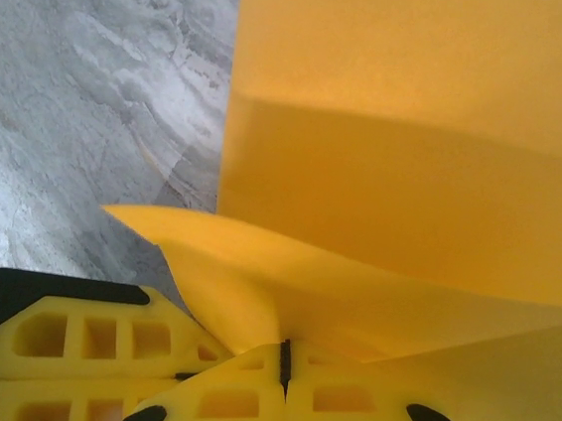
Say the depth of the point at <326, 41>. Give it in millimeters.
78
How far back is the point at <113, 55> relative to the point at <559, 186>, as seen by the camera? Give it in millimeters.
52
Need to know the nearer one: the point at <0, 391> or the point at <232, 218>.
point at <0, 391>
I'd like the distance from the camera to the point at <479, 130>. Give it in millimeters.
67
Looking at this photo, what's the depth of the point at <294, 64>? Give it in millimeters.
84
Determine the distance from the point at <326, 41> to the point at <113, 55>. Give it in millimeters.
70
